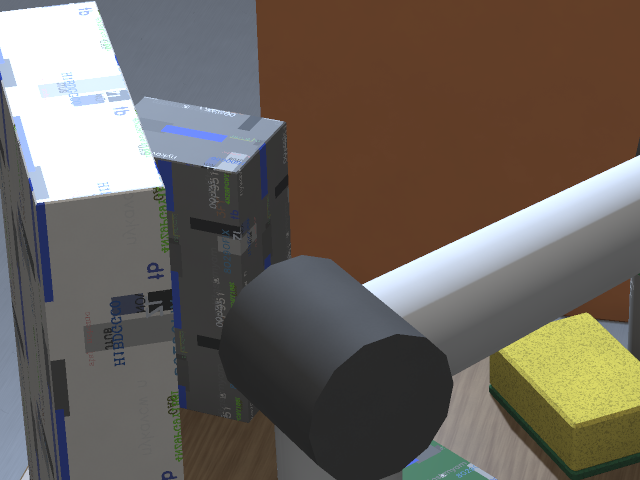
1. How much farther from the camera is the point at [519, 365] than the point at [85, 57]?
22 cm
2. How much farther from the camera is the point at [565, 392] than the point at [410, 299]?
45 cm
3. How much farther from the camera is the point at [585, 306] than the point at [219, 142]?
142 cm
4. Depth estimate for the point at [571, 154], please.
278 cm
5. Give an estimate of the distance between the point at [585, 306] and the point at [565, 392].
143 cm
